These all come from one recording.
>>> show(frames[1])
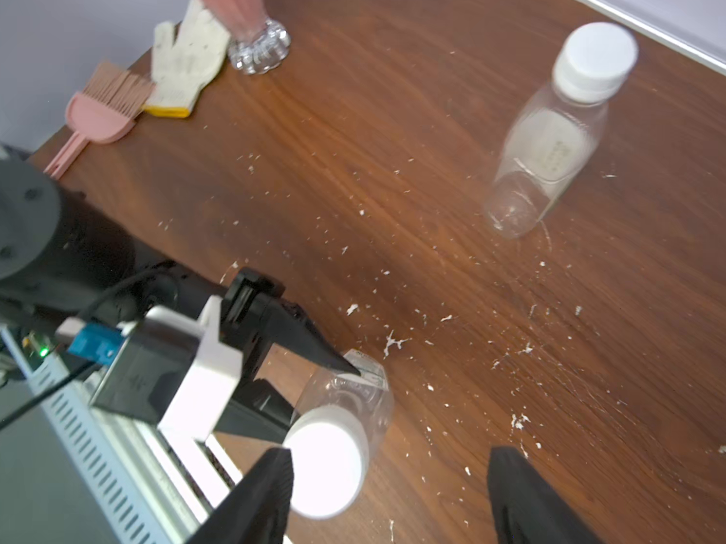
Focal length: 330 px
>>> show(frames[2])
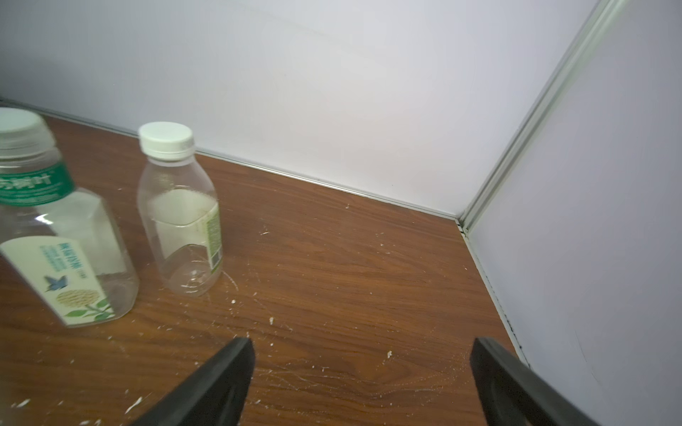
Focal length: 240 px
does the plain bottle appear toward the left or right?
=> left
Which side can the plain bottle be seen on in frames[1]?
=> right
